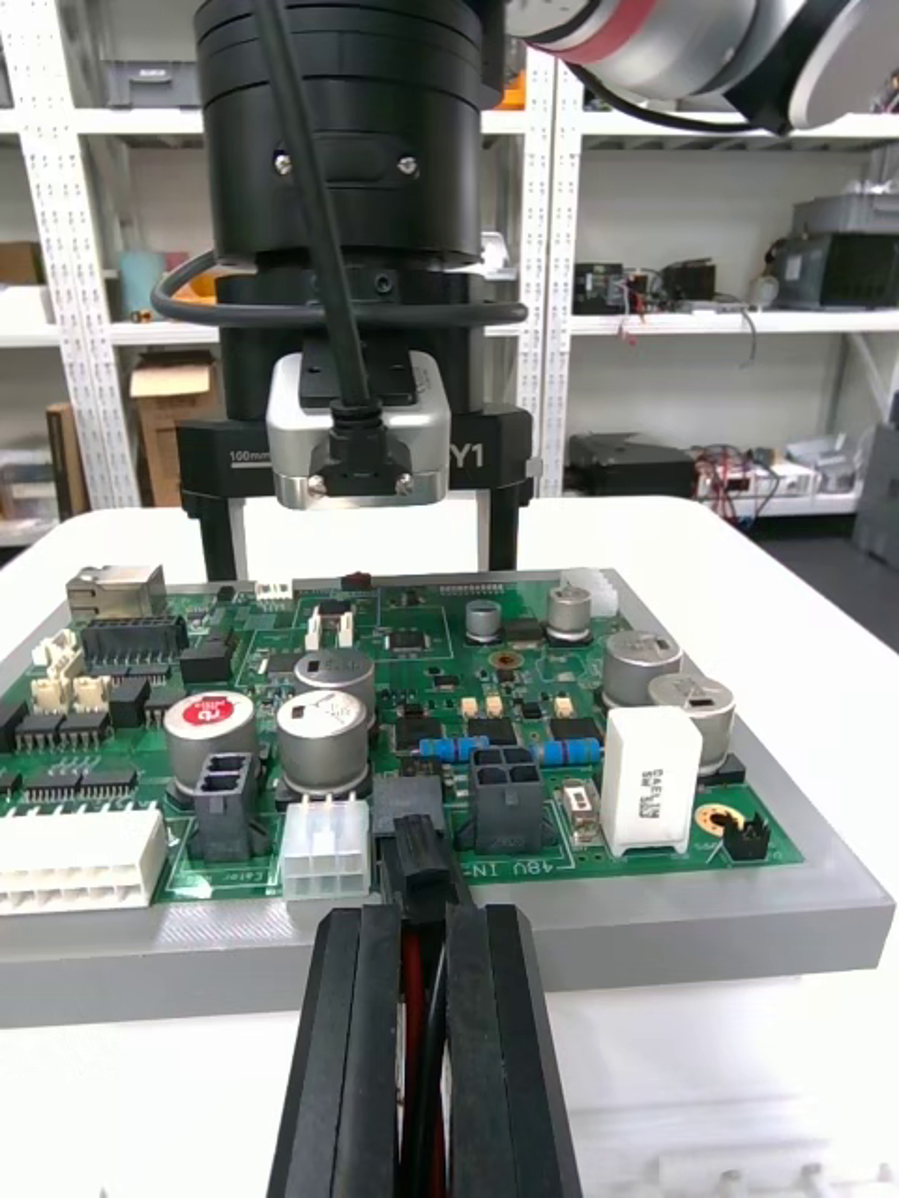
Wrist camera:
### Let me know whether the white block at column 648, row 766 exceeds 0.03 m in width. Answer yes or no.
no

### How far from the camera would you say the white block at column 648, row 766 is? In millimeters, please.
131 mm

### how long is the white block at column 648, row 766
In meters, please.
0.026 m

